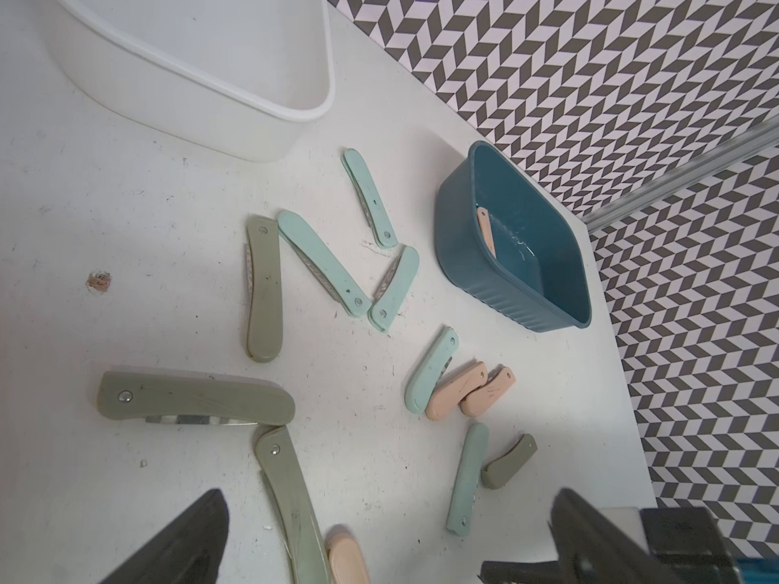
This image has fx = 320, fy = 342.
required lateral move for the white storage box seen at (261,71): left
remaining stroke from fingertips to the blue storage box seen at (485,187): 0.387m
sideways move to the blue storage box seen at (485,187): 0.144m to the right
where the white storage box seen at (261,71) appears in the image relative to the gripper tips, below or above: above
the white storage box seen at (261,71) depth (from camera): 0.289m
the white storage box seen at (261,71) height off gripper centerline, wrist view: 0.136m up
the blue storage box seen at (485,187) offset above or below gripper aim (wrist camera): 0.032m up
